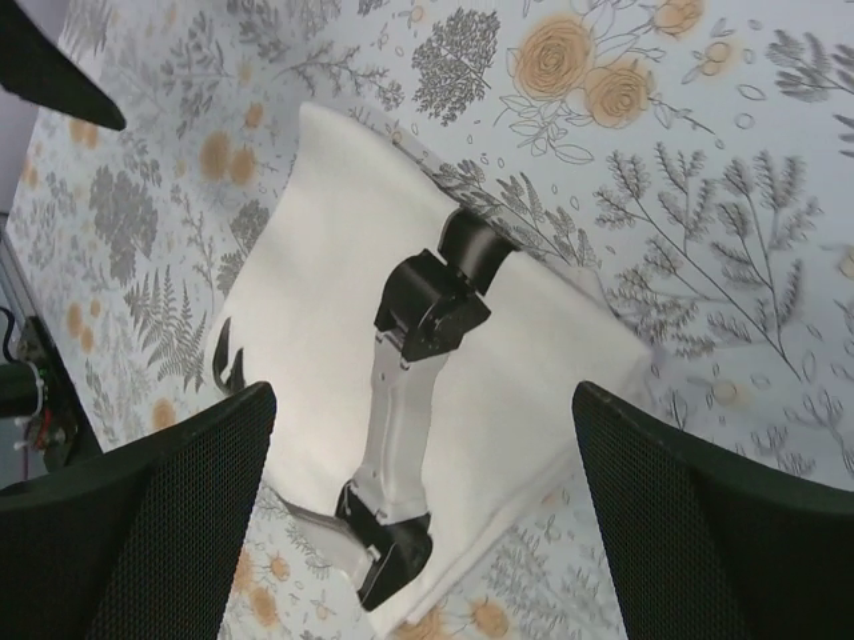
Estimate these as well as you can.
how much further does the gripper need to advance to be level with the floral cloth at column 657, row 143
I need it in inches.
About 5.1 inches
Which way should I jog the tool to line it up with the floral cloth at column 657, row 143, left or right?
Right
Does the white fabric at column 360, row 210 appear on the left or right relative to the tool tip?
Left
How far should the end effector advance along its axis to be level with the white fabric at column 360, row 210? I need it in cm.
About 16.6 centimetres
